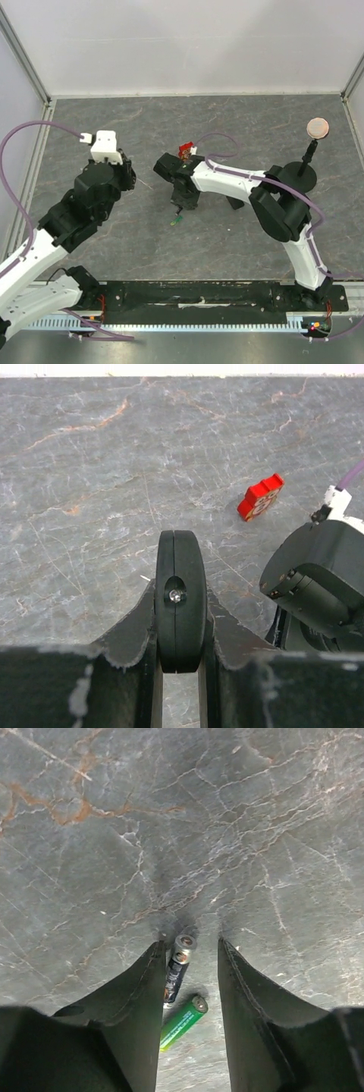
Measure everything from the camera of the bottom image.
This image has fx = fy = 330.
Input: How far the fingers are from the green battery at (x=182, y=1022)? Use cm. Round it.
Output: 5 cm.
